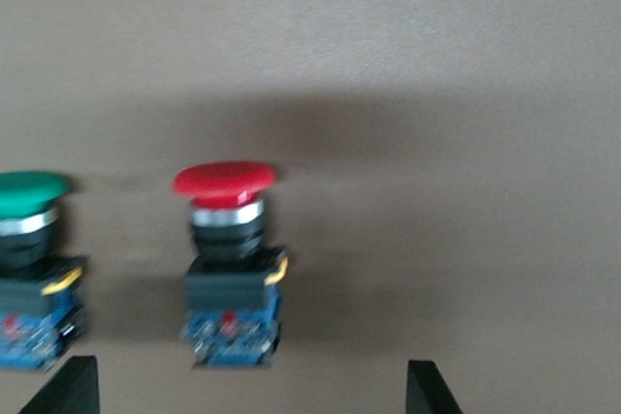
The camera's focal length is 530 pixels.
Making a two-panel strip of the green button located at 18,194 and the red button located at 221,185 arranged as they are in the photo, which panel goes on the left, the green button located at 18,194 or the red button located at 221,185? the green button
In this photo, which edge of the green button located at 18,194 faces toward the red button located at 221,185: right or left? right
